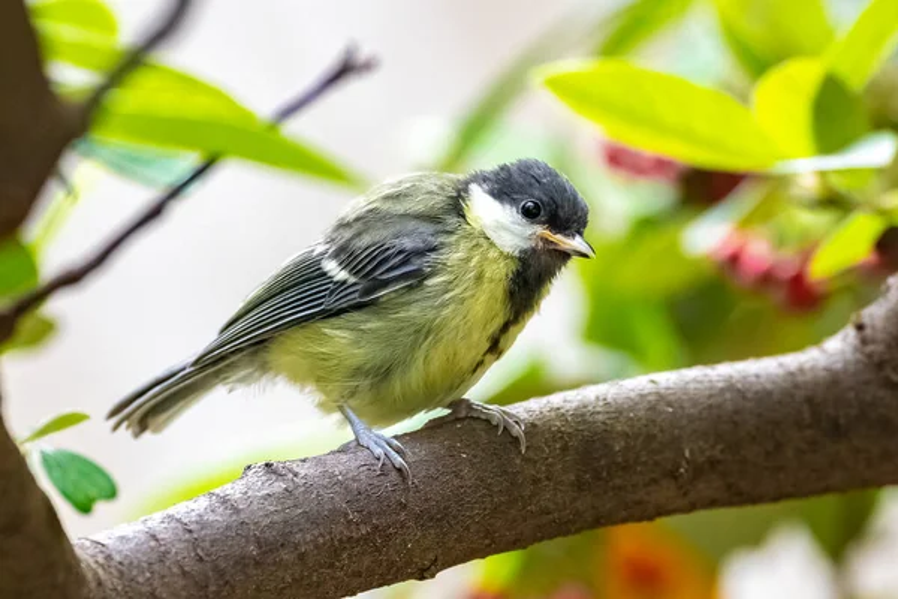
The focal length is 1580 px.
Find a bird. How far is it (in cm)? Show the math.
Position in the image: (394, 303)
Edge pixels: (115, 429), (587, 208)
Span in the image = sqrt((587 - 115)^2 + (429 - 208)^2) = 521 px
Actual span ≈ 11.8 cm
Depth = focal length * actual span / span in the image = 1580 * 11.8 / 521 = 35.8 cm
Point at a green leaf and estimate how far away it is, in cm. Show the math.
Position in the image: (183, 111)
Edge pixels: (42, 48), (356, 183)
Span in the image = sqrt((356 - 42)^2 + (183 - 48)^2) = 342 px
Actual span ≈ 6.7 cm
Depth = focal length * actual span / span in the image = 1580 * 6.7 / 342 = 31.0 cm
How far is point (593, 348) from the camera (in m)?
0.434
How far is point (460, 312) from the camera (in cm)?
34.8
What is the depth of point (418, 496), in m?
0.301
